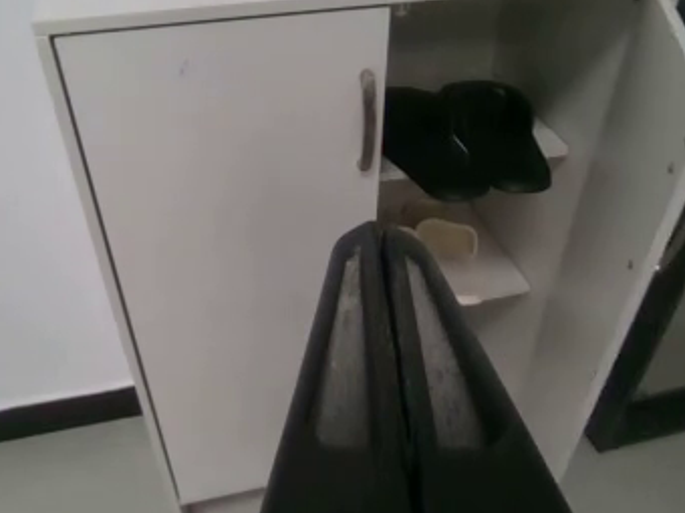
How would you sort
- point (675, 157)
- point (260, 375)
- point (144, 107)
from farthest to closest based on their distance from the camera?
point (260, 375) → point (675, 157) → point (144, 107)

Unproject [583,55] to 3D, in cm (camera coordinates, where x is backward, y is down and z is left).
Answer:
(-59.7, -18.0, -21.4)

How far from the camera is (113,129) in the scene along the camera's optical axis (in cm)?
43.1

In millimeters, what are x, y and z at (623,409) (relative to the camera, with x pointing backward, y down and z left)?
(-864, 201, -367)

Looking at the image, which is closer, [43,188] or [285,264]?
[285,264]

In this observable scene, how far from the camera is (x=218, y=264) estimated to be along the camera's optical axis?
0.53 metres

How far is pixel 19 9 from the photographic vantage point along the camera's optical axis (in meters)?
0.60

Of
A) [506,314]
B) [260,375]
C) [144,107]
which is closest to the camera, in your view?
[144,107]

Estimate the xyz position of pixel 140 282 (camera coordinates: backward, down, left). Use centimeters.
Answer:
(-51.4, 2.1, 16.0)

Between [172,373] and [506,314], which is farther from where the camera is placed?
[506,314]

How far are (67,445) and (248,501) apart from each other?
29.7cm

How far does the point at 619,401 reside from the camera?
0.86 metres

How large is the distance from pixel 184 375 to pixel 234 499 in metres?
0.34

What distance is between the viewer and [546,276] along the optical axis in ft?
2.35

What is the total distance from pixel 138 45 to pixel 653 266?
0.46 metres

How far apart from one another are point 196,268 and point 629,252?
0.38m

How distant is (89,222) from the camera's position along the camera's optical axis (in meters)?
0.47

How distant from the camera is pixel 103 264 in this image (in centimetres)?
49.0

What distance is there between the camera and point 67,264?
2.561 ft

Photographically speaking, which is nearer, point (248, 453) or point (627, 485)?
point (248, 453)

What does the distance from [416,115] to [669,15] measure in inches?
9.25

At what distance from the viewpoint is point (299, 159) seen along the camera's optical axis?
49.0cm

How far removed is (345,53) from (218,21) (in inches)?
3.46
